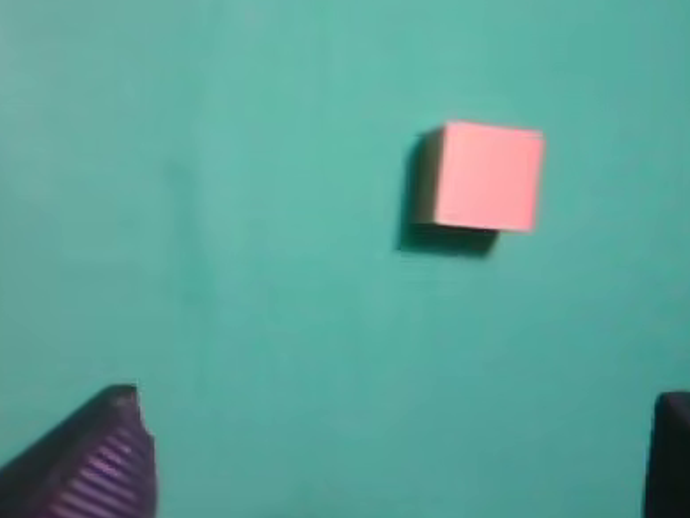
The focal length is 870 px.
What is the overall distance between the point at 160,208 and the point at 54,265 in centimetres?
3.5

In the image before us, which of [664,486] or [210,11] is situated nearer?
[664,486]

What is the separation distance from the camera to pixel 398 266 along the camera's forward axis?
28.7 cm

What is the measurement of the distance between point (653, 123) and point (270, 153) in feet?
0.469

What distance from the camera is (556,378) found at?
11.73 inches

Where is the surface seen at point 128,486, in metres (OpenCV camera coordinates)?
(-0.026, 0.028, 0.112)

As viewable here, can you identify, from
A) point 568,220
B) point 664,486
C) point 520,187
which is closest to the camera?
point 664,486

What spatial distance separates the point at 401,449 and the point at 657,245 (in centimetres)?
11.9

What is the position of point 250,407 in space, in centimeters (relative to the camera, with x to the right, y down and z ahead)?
(-2.9, 4.6, 28.0)

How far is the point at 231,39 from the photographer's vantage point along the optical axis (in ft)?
0.925

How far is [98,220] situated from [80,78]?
0.045 m

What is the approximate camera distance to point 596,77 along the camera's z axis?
310 millimetres

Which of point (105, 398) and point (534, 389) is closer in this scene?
point (105, 398)

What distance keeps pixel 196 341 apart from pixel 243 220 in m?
0.040

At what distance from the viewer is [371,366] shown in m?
0.286

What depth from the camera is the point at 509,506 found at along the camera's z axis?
0.294 meters

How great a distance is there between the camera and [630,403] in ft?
0.997

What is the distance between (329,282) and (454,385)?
5.4cm

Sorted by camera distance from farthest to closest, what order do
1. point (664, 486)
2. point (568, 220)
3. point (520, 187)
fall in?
point (568, 220)
point (520, 187)
point (664, 486)

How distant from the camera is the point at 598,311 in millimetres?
304

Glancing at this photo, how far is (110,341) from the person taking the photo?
0.899 ft

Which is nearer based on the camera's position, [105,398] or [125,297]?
[105,398]

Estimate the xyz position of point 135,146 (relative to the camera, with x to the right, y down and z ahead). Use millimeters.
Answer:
(-65, -35, 275)
